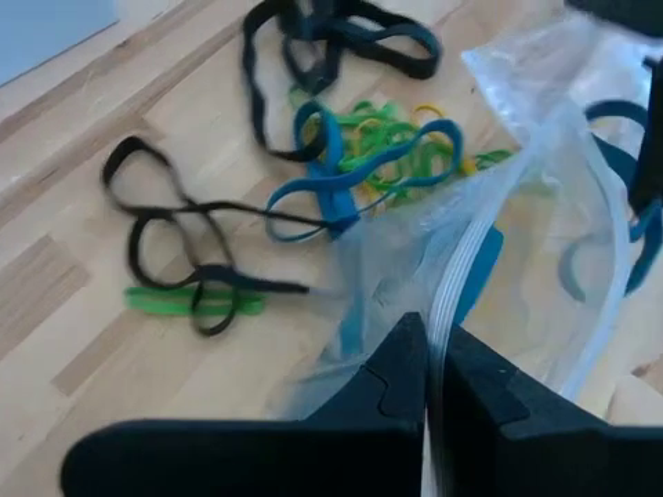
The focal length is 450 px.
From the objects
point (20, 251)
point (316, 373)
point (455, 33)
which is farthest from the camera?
point (455, 33)

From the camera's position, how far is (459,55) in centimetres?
39.4

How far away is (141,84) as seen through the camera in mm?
357

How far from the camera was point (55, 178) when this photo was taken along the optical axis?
0.321m

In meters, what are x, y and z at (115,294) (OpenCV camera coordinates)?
(-0.135, 0.029, 0.292)

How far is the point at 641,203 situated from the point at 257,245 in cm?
23.8

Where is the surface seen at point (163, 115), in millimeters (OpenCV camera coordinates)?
(-126, -100, 348)

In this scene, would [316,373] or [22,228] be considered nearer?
[316,373]

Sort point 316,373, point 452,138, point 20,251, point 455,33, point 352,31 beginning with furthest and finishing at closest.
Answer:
point 455,33 → point 352,31 → point 452,138 → point 20,251 → point 316,373

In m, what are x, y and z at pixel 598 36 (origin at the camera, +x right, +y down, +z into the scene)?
(0.261, -0.208, 0.416)

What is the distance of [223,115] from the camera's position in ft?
1.150

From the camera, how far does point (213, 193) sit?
324mm

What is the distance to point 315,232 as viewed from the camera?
1.023ft

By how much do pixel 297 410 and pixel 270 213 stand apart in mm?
128

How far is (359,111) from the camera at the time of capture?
360 mm

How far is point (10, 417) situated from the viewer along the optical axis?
0.261 meters

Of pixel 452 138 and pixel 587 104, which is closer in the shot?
pixel 452 138

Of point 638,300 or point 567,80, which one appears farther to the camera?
point 567,80

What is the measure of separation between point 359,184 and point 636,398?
0.791 feet

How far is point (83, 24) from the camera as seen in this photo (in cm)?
36.1

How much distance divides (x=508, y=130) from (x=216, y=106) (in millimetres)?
238

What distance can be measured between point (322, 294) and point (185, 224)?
0.105m

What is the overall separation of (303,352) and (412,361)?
21.7 centimetres
